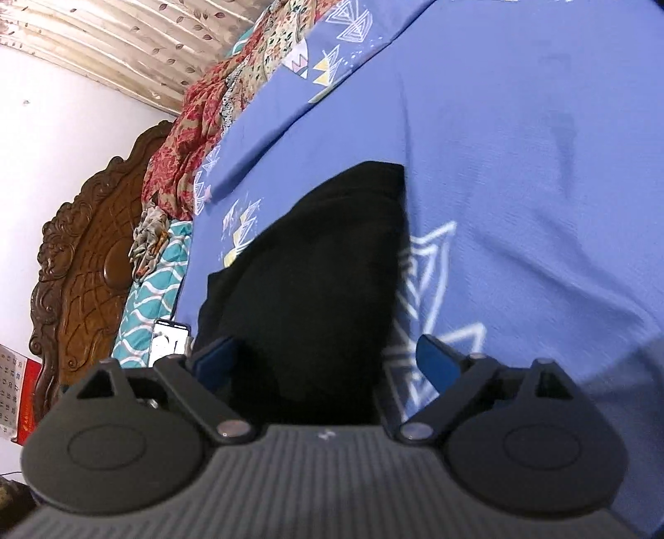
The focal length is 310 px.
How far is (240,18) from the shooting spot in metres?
0.97

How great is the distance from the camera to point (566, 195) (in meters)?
0.11

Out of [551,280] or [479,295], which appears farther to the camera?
[479,295]

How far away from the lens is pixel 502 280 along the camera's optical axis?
0.399ft

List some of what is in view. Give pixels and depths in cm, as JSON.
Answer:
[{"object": "phone", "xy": [169, 338], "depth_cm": 56.5}, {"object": "carved wooden headboard", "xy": [83, 265], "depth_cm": 90.6}, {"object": "sheet", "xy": [538, 166], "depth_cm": 12.1}, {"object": "red patterned quilt", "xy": [194, 145], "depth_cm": 95.0}]

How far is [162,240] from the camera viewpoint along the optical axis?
0.90 meters

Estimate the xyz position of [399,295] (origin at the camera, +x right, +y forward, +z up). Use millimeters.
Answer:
(42, 168, -16)

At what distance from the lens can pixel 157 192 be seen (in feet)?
3.37

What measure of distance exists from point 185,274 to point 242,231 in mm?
433

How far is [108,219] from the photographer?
3.360 ft

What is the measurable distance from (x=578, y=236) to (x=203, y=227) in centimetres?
88.0

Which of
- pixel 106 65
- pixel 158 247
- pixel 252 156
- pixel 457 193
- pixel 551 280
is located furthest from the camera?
pixel 106 65

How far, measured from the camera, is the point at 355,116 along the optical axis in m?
0.32

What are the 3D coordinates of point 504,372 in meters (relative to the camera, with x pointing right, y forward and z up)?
(0.054, 0.077, -0.032)

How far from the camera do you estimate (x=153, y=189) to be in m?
1.06

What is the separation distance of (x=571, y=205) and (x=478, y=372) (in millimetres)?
89

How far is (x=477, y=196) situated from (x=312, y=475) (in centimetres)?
15.5

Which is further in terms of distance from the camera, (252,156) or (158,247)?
(158,247)
